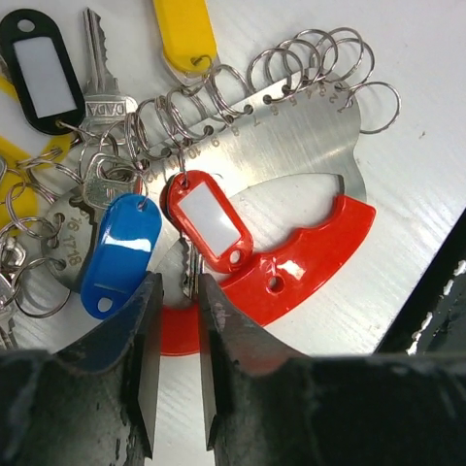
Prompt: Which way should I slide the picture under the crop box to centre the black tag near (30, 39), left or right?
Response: right

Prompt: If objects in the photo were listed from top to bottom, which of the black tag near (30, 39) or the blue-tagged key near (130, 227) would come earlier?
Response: the black tag

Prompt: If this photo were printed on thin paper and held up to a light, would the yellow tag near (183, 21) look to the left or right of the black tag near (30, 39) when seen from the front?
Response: right

